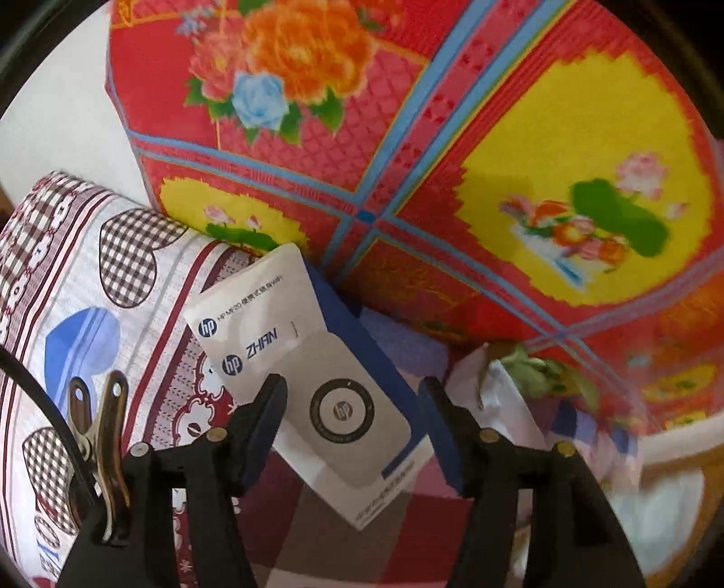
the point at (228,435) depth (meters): 0.07
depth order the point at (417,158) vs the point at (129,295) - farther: point at (129,295)
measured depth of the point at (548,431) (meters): 0.21
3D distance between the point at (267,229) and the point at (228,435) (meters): 0.11
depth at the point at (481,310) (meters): 0.14
